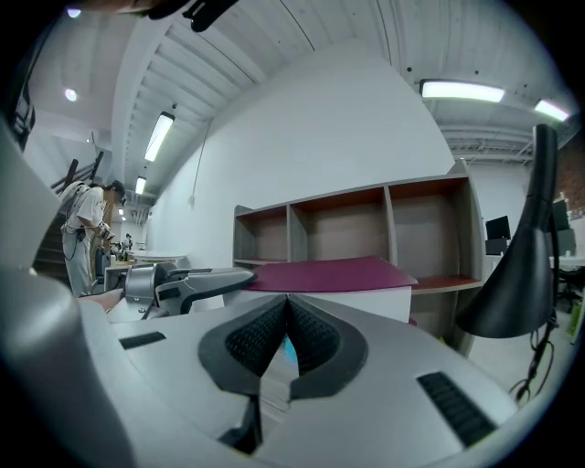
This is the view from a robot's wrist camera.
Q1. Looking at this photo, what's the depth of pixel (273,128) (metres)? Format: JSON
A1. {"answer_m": 0.777}

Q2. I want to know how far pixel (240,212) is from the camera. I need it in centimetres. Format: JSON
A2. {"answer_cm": 65.6}

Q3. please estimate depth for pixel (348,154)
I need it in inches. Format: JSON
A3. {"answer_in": 20.5}

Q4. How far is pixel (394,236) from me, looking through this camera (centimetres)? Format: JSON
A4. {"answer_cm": 29.4}

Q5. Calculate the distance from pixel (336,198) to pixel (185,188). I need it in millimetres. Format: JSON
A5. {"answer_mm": 1908}

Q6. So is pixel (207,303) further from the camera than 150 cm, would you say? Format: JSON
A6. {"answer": false}

